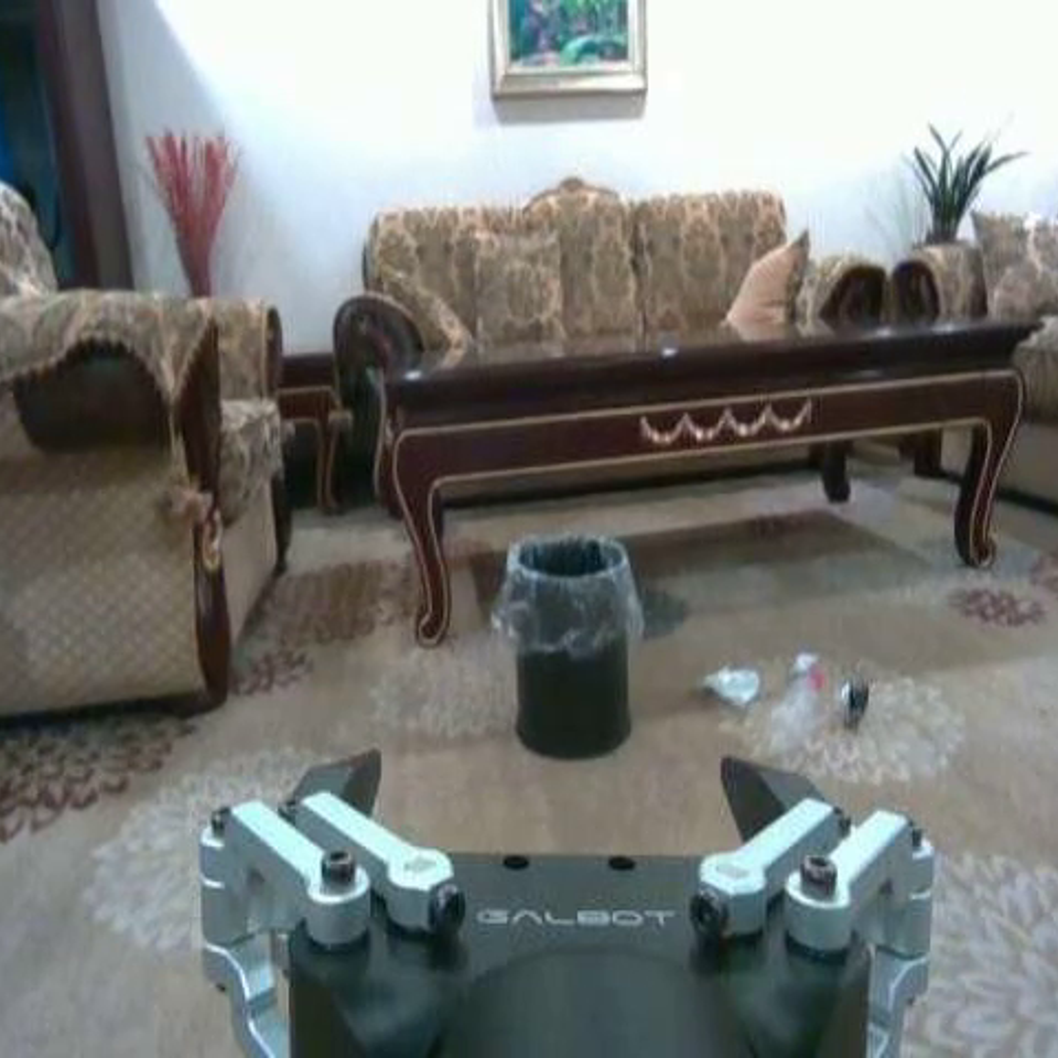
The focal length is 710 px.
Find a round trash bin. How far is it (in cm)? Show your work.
Location: (571, 644)
Opposite edges: (514, 646), (629, 646)
Size in the image = 629 - 514 = 115 px
Real size: about 20.6 cm
Distance from the camera = focal length * real size / size in the image = 710 * 20.6 / 115 = 127.2 cm
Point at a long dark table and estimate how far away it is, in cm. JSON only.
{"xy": [706, 397], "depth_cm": 174.6}
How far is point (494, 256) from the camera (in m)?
3.14
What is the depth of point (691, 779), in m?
1.21
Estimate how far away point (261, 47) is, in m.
3.27
